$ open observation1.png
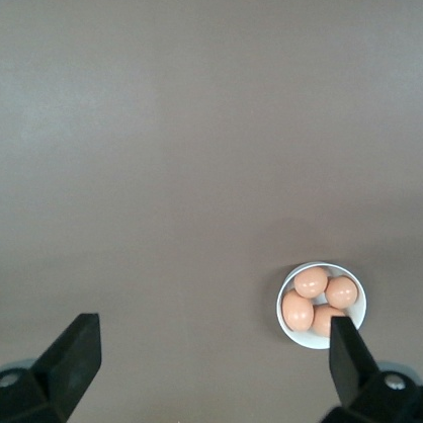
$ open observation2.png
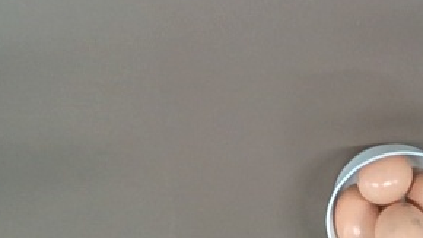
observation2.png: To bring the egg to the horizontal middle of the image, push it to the left.
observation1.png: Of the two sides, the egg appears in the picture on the right.
